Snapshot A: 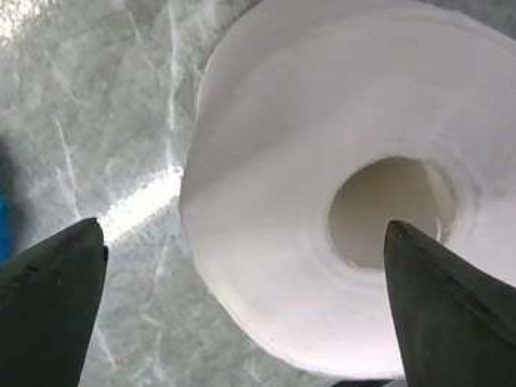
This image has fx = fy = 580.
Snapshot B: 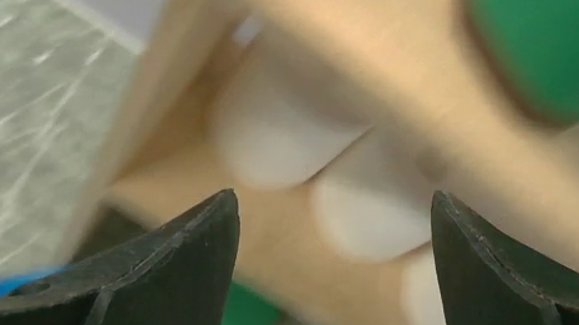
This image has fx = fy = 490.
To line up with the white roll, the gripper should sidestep right.
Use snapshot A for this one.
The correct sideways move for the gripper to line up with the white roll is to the right.
